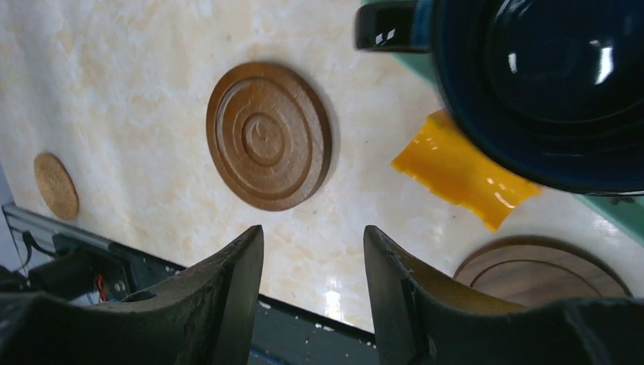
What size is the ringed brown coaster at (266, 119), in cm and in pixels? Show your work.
Real span ~ 10.9 cm
Edges: (268, 63), (268, 210)
Span in the image = 210 - 63 = 147 px
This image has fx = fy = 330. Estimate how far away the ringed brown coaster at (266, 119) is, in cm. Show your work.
Distance = focal length * real span / span in the image = 330 * 10.9 / 147 = 24.5 cm
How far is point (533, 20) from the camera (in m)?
0.148
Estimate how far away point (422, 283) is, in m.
0.082
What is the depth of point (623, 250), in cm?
15.9
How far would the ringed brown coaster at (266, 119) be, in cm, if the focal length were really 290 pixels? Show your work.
Distance = focal length * real span / span in the image = 290 * 10.9 / 147 = 21.5 cm
